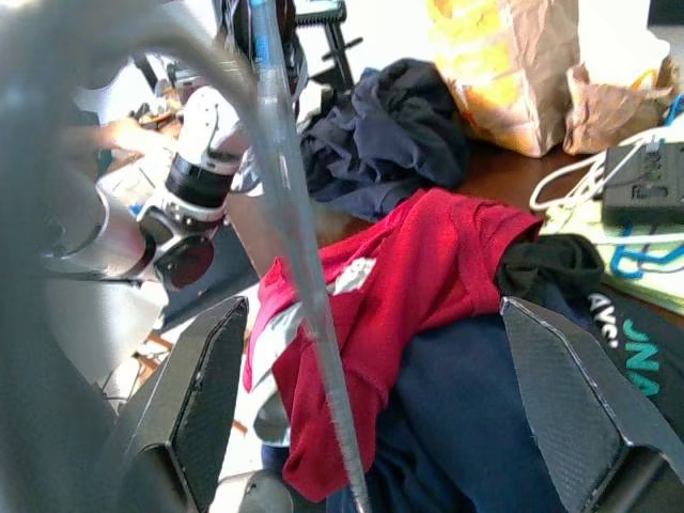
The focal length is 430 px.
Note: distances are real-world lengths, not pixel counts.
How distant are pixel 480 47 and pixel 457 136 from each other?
12.7 cm

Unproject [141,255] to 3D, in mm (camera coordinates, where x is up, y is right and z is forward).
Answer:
(-1, -172, 372)

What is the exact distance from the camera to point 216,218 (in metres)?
0.40

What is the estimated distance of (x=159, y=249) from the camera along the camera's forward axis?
38.5cm

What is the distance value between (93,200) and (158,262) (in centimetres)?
8.5

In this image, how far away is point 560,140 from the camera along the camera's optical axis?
630mm

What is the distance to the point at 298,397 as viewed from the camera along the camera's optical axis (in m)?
0.29

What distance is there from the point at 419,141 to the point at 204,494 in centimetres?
59.2

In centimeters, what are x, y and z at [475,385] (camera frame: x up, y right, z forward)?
(-8.9, 9.0, 29.4)

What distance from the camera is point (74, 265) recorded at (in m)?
0.32

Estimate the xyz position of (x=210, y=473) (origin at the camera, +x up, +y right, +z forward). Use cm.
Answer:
(-3.9, -2.3, 7.7)

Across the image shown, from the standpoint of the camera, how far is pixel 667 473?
6.3 cm

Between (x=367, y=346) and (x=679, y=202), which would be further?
(x=679, y=202)

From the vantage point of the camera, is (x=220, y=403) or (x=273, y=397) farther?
(x=273, y=397)

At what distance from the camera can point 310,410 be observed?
280mm

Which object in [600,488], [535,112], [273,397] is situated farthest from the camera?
[535,112]

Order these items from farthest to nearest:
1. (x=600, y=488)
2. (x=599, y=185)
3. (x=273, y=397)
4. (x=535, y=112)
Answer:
(x=535, y=112) > (x=599, y=185) > (x=273, y=397) > (x=600, y=488)

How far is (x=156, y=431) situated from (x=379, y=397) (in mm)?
232

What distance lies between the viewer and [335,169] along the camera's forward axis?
635 mm

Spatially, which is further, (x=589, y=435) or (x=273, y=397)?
(x=273, y=397)

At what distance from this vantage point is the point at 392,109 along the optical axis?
0.66m

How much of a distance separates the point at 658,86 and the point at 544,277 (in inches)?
14.83

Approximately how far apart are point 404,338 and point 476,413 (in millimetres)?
68
